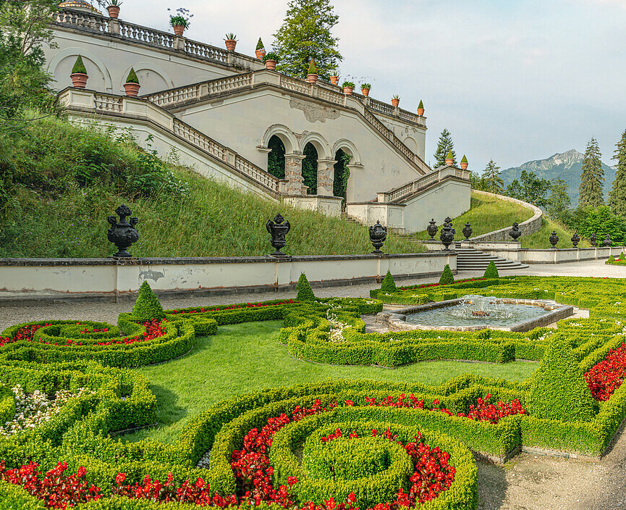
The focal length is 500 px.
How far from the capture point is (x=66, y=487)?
125 inches

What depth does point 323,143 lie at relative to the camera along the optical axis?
97.8 feet

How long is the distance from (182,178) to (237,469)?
15141mm

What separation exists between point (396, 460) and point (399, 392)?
1508mm

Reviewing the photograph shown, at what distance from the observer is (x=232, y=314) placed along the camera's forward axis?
9.66 metres

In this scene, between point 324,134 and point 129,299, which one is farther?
point 324,134

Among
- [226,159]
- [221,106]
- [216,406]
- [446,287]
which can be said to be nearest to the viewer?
[216,406]

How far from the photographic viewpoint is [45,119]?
16.1m

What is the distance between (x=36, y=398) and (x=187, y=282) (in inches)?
309

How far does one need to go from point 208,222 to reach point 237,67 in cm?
1723

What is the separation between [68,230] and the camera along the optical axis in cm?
1314

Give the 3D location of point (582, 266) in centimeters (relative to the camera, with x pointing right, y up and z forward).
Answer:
(1439, -63, 2682)

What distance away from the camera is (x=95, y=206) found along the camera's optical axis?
14.4 meters

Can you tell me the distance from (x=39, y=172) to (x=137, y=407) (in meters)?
12.1

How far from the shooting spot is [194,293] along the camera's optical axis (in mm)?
12640

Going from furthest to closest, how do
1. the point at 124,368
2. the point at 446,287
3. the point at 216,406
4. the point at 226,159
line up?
1. the point at 226,159
2. the point at 446,287
3. the point at 124,368
4. the point at 216,406

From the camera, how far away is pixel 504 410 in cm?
472

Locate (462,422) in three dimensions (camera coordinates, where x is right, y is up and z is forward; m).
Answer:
(1.29, -1.44, 4.35)

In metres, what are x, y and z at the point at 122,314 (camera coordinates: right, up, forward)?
(-3.22, -0.99, 8.56)

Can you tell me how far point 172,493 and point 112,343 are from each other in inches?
164

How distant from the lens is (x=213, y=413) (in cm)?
431

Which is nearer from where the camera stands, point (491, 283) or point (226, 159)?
point (491, 283)

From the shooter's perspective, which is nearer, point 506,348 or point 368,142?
point 506,348
